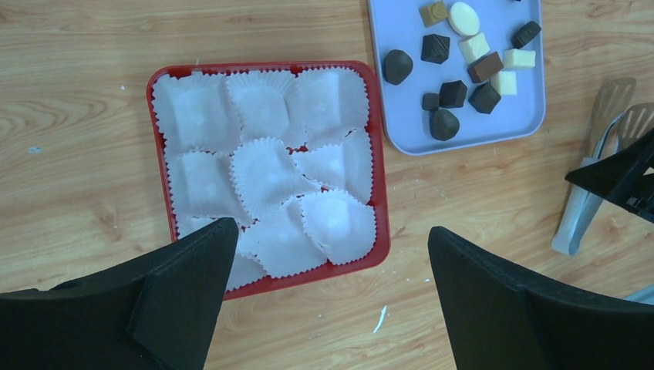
Guess how far the spot at x=543, y=288 is from the lens. Use a full sentence.
Answer: Seen from the camera, the spot at x=543, y=288 lies at a depth of 78mm.
What's the z-distance of the spot at x=423, y=232 from the camera? Tell me briefly.
Answer: Measured from the camera, the spot at x=423, y=232 is 386mm away.
Any idea how far the spot at x=543, y=288 is from the spot at x=403, y=29? Use a full sentence.
Answer: The Euclidean distance from the spot at x=543, y=288 to the spot at x=403, y=29 measures 334mm.
What is the depth value of the spot at x=32, y=69? Tell me briefly.
Answer: The depth at the spot at x=32, y=69 is 258mm.
In the actual world, the spot at x=112, y=65 is how far from the spot at x=423, y=232? Use a full sentence.
Answer: The segment joining the spot at x=112, y=65 and the spot at x=423, y=232 has a length of 345mm.
